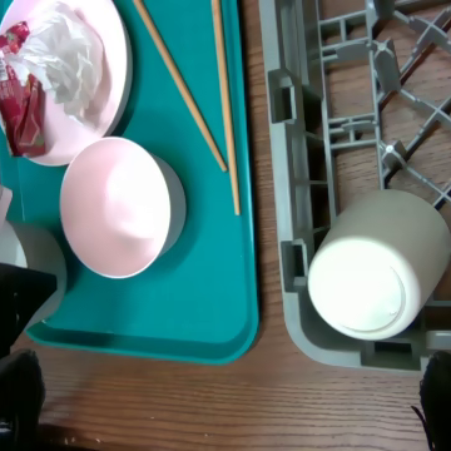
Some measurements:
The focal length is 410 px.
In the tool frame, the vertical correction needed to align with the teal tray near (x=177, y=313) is 16 centimeters down.
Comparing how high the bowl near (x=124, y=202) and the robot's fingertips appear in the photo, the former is higher.
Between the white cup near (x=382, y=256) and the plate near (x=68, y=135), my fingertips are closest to the white cup.
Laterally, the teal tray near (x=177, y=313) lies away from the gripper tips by 5 centimeters to the left.
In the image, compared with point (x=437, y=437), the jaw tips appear higher.
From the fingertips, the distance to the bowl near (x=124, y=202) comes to 31 centimeters.
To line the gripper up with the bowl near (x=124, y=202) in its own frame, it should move 10 centimeters to the left and 7 centimeters down.
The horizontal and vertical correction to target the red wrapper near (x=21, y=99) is 22 centimeters to the left and 2 centimeters up.
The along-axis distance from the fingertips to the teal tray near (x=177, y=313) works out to 24 centimeters.
